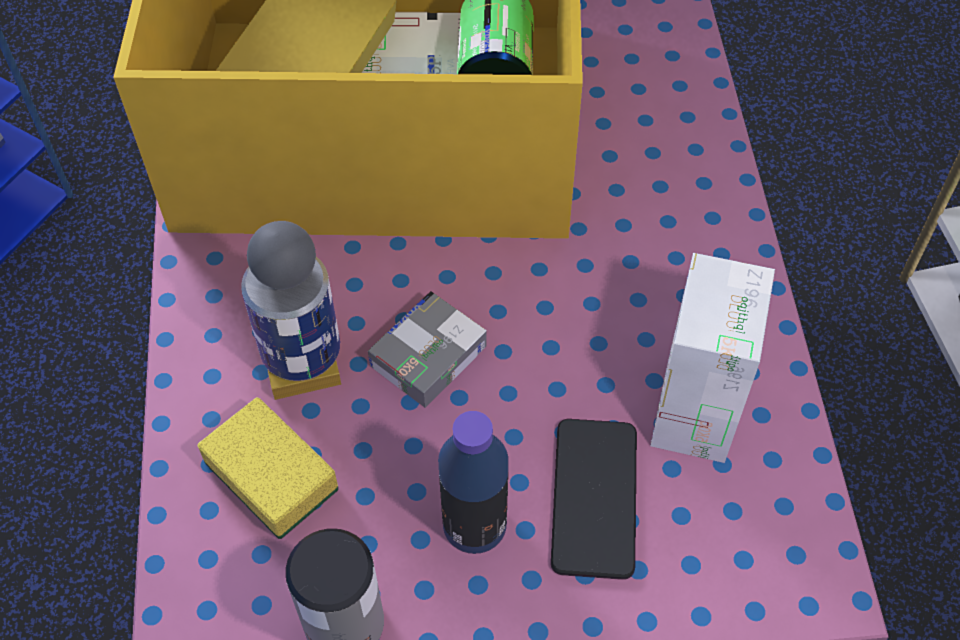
Operator: Is it the case that the box seen at <713, 356> is closer to the camera than the can seen at <496, 38>?
Robot: Yes.
Operator: What distance is the surface at <150, 460> from the camera at, in metres?
Robot: 1.12m or so.
Operator: What's the distance from my viewpoint to the surface at <721, 422>, in metres?
Robot: Depth: 1.06m.
Operator: Estimate the camera's range to the surface at <797, 166>. Report lengths in metres.
Robot: It's about 2.47m away.
Operator: The surface at <201, 63> closer than the surface at <836, 374>?
Robot: Yes.
Operator: Compute the depth of the surface at <148, 216> in camera coordinates. Report lengths in metres.
Robot: 2.41m.
Operator: In this picture, how far from the camera is the surface at <426, 174>, in metres?
Robot: It's about 1.18m away.
